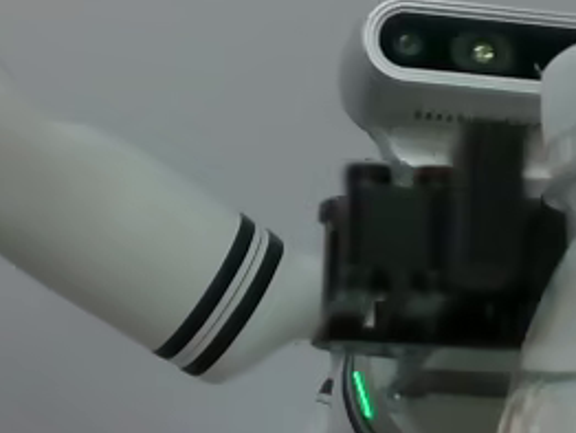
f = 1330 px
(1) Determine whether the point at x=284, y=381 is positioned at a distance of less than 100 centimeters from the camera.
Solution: Yep.
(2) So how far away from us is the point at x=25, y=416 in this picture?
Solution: 83.7 centimeters.
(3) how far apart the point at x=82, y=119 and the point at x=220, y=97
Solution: 8.5 centimeters.
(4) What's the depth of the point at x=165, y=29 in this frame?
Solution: 81.4 centimeters.
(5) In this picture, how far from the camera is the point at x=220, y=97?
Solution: 81.9 centimeters.
